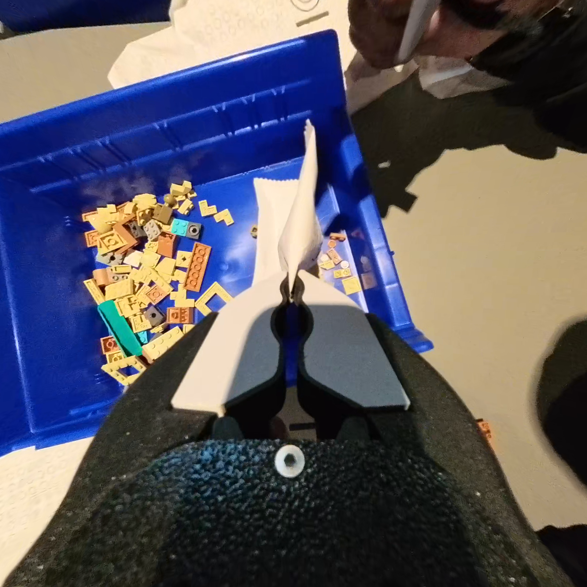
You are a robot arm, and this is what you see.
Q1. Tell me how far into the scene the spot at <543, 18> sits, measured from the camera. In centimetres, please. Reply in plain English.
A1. Close to 14.8 centimetres.

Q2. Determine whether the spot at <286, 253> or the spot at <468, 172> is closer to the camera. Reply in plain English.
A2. That's the spot at <286, 253>.

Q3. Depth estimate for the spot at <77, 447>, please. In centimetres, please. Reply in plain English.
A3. It's about 21.1 centimetres away.

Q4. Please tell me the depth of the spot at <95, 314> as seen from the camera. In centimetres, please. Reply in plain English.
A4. Looks like 24.5 centimetres.

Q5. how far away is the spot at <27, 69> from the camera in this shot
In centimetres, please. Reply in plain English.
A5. I'd say 28.2 centimetres.

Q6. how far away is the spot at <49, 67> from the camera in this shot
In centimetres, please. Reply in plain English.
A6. 28.0 centimetres or so.

